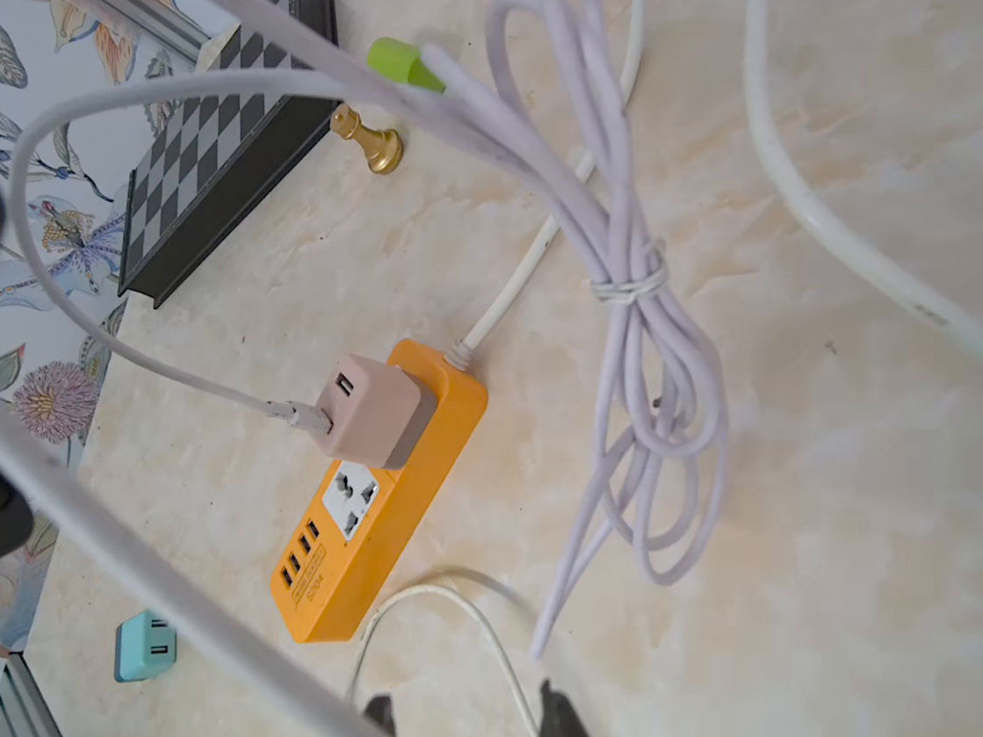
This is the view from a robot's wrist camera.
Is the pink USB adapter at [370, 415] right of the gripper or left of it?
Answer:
left
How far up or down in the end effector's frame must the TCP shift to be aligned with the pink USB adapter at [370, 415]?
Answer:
3.3cm down
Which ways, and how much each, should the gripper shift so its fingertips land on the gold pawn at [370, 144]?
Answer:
6.5cm left / 5.5cm up / 35.3cm forward
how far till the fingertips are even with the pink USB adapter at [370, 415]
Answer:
16.6cm
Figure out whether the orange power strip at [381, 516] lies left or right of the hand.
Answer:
left
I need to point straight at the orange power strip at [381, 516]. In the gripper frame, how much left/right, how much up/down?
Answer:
4.4cm left / 9.2cm down
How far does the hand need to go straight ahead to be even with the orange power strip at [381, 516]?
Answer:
17.6cm
